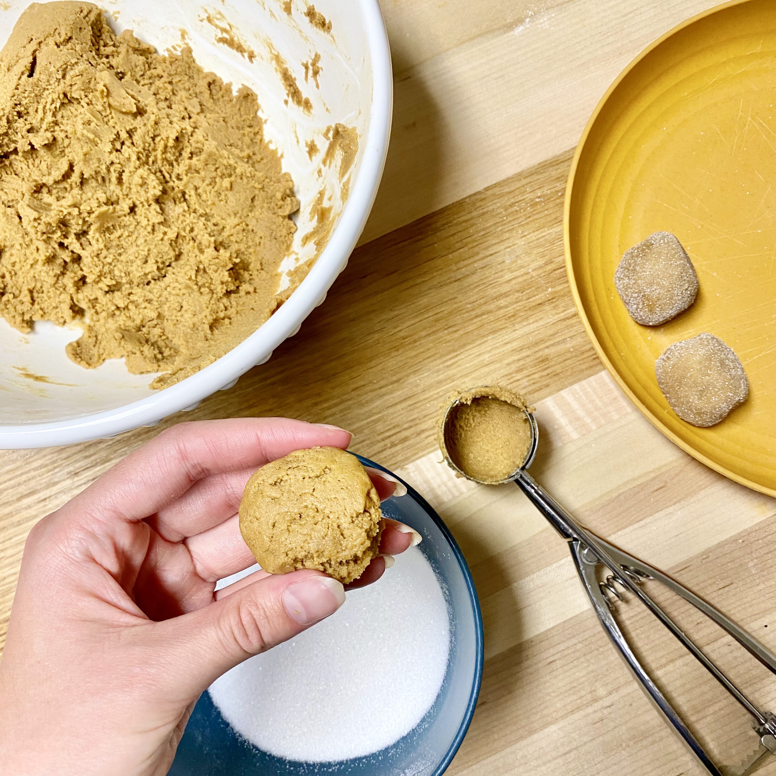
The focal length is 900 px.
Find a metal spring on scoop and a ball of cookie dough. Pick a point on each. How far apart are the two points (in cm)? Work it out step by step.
Metal spring on scoop: pixel (614, 579), depth ≈ 31.2 cm
Ball of cookie dough: pixel (313, 514), depth ≈ 24.2 cm
Gap across the image ≈ 10.4 cm
Depth gap = 31.2 - 24.2 = 7.0 cm
Total distance = √(gap across the image² + depth gap²) = √(10.4² + 7.0²) = 12.5 cm
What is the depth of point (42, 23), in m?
0.286
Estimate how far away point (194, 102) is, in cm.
30.0
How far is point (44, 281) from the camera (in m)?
0.289
